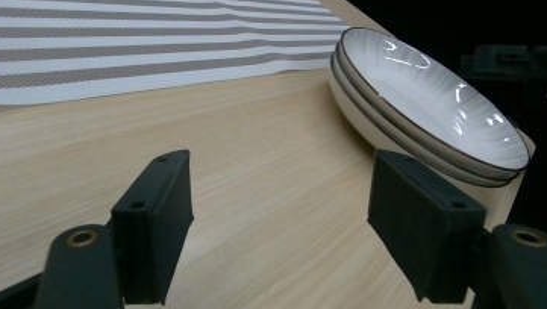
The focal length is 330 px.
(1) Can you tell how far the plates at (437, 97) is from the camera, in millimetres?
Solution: Approximately 337 mm.
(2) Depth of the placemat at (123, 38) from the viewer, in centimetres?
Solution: Approximately 22.8 cm.
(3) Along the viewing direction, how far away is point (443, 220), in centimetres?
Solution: Approximately 7.1 cm.
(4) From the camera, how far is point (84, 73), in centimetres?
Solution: Approximately 18.9 cm.
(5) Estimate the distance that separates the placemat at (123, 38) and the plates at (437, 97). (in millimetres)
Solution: Approximately 294 mm.
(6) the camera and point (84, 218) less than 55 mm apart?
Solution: Nope.
